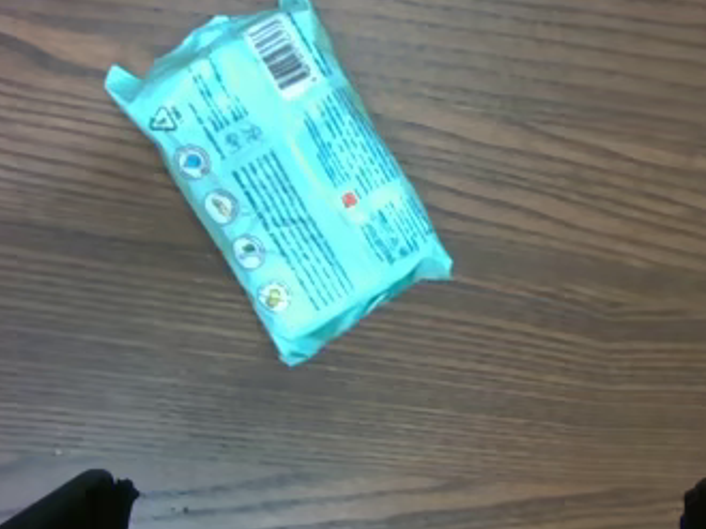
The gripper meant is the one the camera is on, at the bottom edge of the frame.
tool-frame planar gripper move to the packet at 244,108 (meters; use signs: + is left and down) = +0.066, -0.015
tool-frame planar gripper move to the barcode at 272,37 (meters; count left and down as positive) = +0.055, -0.039
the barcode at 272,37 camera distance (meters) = 0.252
